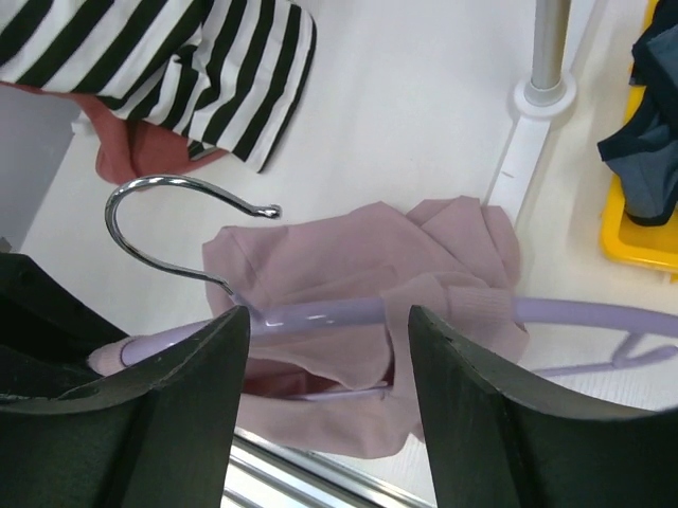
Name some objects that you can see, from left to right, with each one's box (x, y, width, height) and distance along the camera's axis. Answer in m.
1. black white striped cloth: [0, 0, 316, 170], 0.485 m
2. mauve cloth: [5, 84, 222, 101], 0.535 m
3. white metal pole: [525, 0, 46, 106], 0.304 m
4. dark blue cloth: [599, 0, 79, 225], 0.301 m
5. yellow plastic tray: [601, 0, 77, 282], 0.353 m

